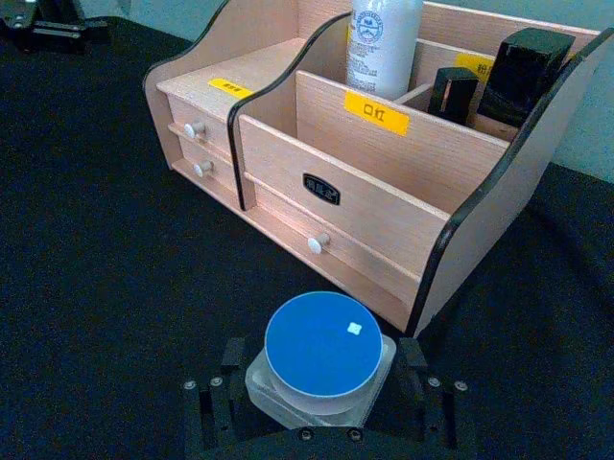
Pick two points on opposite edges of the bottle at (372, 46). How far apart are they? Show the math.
Real size ≈ 4.2 cm
Edges: (350, 44), (413, 50)
Apparent size = √((413 - 350)² + (50 - 44)²) = 63 px
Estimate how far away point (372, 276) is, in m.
0.251
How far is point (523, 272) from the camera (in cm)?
26.7
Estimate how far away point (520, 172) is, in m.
0.220
